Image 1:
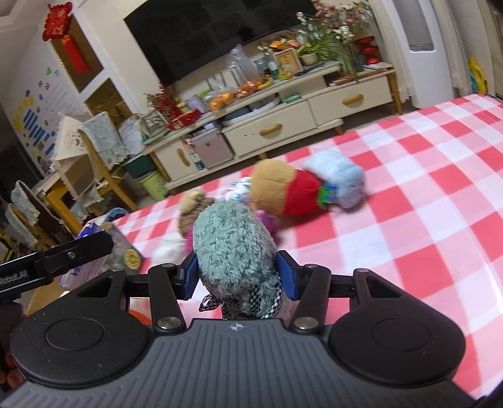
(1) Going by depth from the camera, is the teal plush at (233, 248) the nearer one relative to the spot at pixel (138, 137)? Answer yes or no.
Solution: Yes.
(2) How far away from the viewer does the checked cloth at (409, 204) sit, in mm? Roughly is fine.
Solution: ~239 millimetres.
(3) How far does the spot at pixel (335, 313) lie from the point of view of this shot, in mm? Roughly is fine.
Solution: ~180 millimetres.
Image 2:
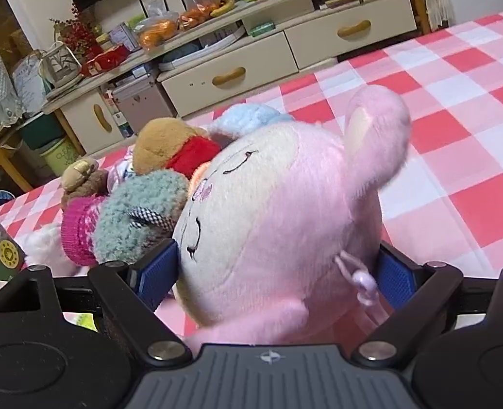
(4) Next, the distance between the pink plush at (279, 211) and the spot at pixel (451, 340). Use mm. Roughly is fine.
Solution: ~63 millimetres.
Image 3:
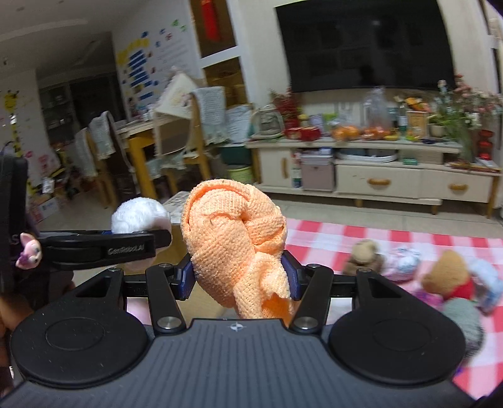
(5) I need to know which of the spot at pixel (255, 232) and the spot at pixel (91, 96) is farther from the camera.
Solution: The spot at pixel (91, 96).
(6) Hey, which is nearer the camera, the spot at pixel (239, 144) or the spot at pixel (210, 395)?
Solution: The spot at pixel (210, 395).
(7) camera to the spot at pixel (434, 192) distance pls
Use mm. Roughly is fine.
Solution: ~943 millimetres.
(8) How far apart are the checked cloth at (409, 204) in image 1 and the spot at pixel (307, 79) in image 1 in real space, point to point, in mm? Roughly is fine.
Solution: ~1090 millimetres.
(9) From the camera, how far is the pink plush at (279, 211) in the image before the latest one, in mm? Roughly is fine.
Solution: ~107 millimetres.
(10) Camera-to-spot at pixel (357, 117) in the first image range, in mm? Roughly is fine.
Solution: ~1253 millimetres.
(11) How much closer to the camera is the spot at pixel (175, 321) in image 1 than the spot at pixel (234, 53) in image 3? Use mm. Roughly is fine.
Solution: 1581 millimetres.
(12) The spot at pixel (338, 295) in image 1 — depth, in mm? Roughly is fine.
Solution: ~83 millimetres.
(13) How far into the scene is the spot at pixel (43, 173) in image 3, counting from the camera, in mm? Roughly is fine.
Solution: ~2652 millimetres.
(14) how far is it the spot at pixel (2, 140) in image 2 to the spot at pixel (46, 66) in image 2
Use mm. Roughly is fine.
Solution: ~423 millimetres.
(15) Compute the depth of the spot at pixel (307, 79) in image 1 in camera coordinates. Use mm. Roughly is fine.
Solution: ~1105 millimetres.
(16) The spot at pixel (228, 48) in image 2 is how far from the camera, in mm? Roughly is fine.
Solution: ~1242 millimetres.
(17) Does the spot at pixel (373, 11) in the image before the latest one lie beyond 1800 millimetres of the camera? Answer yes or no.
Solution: No.
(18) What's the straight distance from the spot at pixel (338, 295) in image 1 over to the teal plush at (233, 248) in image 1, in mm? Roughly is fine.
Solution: ~55 millimetres.
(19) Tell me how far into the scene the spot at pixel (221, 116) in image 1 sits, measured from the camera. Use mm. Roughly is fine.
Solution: ~1276 millimetres.
